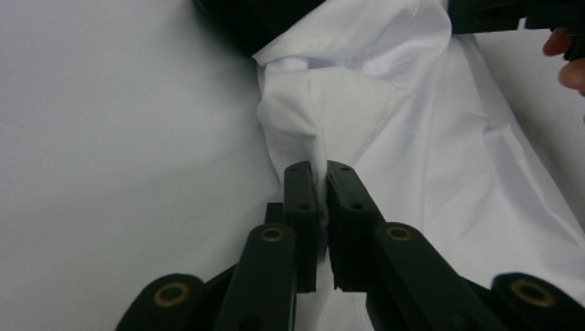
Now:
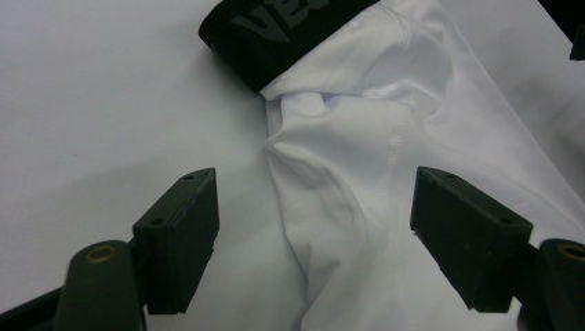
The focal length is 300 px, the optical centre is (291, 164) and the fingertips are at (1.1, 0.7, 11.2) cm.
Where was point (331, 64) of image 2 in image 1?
[337, 26]
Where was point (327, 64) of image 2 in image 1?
[332, 26]
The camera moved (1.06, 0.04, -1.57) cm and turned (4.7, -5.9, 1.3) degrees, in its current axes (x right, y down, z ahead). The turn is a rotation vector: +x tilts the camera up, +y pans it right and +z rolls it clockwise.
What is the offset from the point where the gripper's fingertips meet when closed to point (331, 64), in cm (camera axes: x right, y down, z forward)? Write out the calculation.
Same point in image 1: (337, 26)
Lens distortion: small
Without the rotation = (337, 26) rotated by (-4.7, 5.9, -1.3) degrees = (364, 51)
Shift in x = 364 - 331 = 33 px
Pixels from centre = 364 - 291 = 73 px
Depth = (focal length · move right - pixels from centre · move ahead) / shift = (300 · 1.06 - 73 · (-1.57)) / 33 = (318 - (-114.61)) / 33 = 432.61 / 33 = 13.1 cm
Right of the camera = (x - centre x) · depth / focal length = (331 - 291) · 13.1 / 300 = 1.7 cm
Down from the camera = (y - centre y) · depth / focal length = (64 - 164) · 13.1 / 300 = -4.4 cm
Offset = (right, down, depth) - fingertips = (1.7, -4.4, 13.1) - (1.1, 0.7, 11.2) = (0.6, -5.1, 1.9) cm
If I closed now, would that point be between the fingertips? no
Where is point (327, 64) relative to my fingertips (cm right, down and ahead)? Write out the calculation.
Same point in image 1: (332, 26)
Lens distortion: small
Without the rotation = (332, 26) rotated by (-4.7, 5.9, -1.3) degrees = (359, 51)
Shift in x = 359 - 327 = 32 px
Pixels from centre = 359 - 291 = 68 px
Depth = (focal length · move right - pixels from centre · move ahead) / shift = (300 · 1.06 - 68 · (-1.57)) / 32 = (318 - (-106.76)) / 32 = 424.76 / 32 = 13.3 cm
Right of the camera = (x - centre x) · depth / focal length = (327 - 291) · 13.3 / 300 = 1.6 cm
Down from the camera = (y - centre y) · depth / focal length = (64 - 164) · 13.3 / 300 = -4.4 cm
Offset = (right, down, depth) - fingertips = (1.6, -4.4, 13.3) - (1.1, 0.7, 11.2) = (0.5, -5.1, 2.1) cm
If I closed now, would that point be between the fingertips? no
